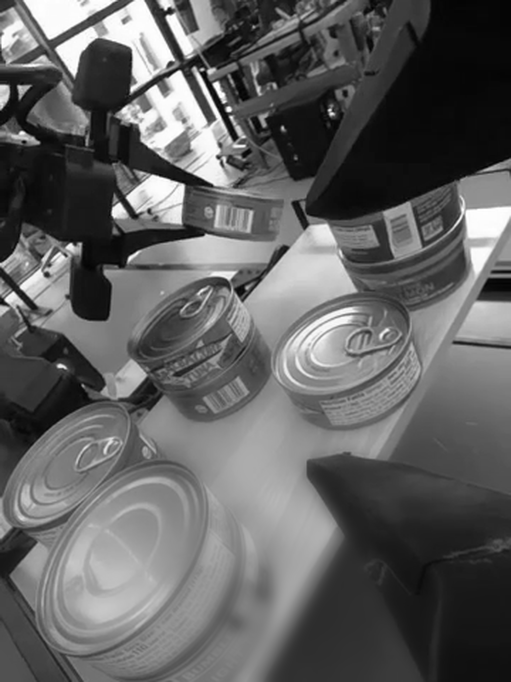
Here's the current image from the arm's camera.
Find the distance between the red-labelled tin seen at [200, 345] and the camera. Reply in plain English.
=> Looking through the camera, the red-labelled tin seen at [200, 345] is about 11.5 in away.
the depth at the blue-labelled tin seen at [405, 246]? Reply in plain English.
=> Relative to the camera, the blue-labelled tin seen at [405, 246] sits at a depth of 11.1 in.
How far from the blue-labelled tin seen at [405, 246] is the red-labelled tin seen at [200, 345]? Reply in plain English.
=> The 3D distance between the red-labelled tin seen at [200, 345] and the blue-labelled tin seen at [405, 246] comes to 5.4 in.
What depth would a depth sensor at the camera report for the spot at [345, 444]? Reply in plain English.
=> Along the camera's viewing axis, the spot at [345, 444] is 10.2 in out.
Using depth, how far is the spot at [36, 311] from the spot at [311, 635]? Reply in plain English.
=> The spot at [36, 311] and the spot at [311, 635] sit about 148.8 in from each other.
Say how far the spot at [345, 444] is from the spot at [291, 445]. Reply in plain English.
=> The direct distance between the spot at [345, 444] and the spot at [291, 445] works out to 1.4 in.
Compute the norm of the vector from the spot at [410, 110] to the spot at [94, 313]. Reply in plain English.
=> As the crow flies, the spot at [410, 110] to the spot at [94, 313] is 12.8 in.
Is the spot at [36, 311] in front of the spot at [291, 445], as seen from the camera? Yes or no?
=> No.
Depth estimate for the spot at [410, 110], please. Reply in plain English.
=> From where the picture was taken, the spot at [410, 110] is about 2.8 in away.
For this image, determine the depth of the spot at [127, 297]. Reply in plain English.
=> Seen from the camera, the spot at [127, 297] lies at a depth of 126.7 in.
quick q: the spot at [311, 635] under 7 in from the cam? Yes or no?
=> No.
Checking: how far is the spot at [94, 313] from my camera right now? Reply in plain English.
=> The distance from the camera to the spot at [94, 313] comes out to 14.2 in.
